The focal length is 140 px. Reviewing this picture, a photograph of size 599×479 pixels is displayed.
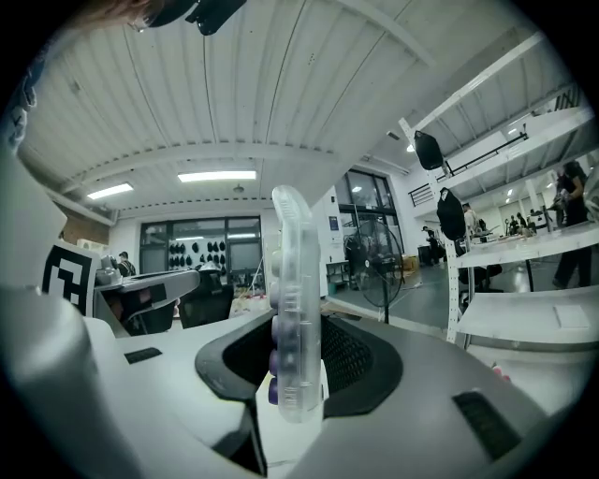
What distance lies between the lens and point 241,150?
1681mm

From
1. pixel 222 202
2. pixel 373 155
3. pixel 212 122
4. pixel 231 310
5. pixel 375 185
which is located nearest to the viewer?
pixel 212 122

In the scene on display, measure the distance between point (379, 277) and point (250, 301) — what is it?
271.5 centimetres

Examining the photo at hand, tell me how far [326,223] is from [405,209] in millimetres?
4409

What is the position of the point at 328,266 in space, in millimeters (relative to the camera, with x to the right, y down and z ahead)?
(705, 631, 3545)

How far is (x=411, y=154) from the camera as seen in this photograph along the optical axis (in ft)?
14.963

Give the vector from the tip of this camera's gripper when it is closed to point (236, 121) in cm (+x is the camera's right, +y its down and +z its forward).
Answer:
(-77.9, -153.2, 122.4)

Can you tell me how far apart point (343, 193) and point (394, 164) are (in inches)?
125.03

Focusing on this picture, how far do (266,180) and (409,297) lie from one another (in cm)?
350.0

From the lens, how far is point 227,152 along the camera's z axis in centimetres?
162.2

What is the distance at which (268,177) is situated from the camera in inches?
104.68

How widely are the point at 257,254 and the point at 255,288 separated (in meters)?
0.897

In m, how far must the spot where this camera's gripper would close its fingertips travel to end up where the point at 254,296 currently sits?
3.573

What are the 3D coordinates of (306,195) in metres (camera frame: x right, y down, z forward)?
(0.156, -1.214, 3.570)

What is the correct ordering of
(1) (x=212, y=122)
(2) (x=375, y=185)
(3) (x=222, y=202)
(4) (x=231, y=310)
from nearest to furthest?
(1) (x=212, y=122)
(4) (x=231, y=310)
(3) (x=222, y=202)
(2) (x=375, y=185)

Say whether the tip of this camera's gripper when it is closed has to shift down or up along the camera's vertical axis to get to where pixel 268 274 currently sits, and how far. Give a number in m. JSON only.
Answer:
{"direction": "down", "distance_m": 0.675}

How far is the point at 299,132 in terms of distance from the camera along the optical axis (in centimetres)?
167.6

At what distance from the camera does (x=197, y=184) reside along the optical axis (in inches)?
95.05

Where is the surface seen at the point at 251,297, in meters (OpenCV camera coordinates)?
(-1.126, 1.293, 3.013)

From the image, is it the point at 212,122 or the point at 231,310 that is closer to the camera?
the point at 212,122

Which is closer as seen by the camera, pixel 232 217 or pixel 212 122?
pixel 212 122

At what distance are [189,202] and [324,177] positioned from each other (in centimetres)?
334.5

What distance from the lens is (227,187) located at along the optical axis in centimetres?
278.2

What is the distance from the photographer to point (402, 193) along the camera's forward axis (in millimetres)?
5721

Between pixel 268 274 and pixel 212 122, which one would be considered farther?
pixel 268 274

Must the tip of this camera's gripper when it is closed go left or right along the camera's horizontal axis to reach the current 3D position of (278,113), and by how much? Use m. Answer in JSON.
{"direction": "left", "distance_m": 0.258}

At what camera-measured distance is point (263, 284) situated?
11.314ft
